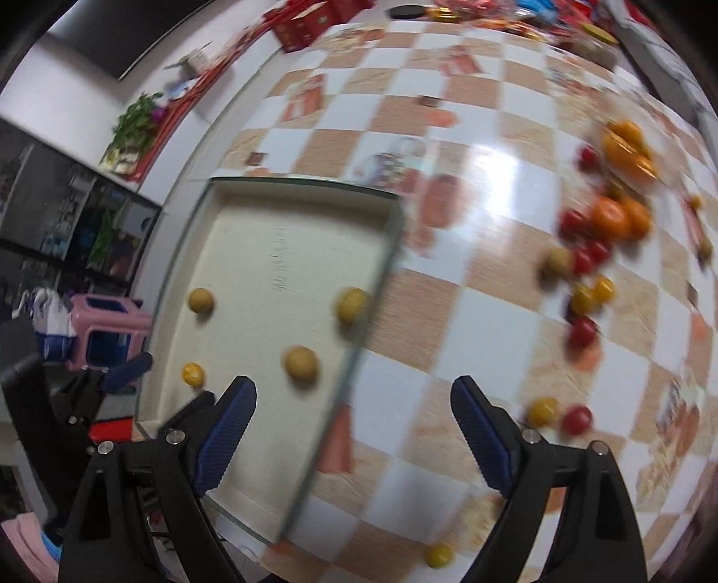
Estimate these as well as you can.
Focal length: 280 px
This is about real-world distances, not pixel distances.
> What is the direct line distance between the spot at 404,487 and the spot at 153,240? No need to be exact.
1597mm
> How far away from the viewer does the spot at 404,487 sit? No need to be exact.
163mm
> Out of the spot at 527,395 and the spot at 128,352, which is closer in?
The spot at 527,395
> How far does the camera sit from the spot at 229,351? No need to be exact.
222mm
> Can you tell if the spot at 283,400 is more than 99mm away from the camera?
Yes
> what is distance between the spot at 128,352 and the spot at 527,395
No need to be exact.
1378mm
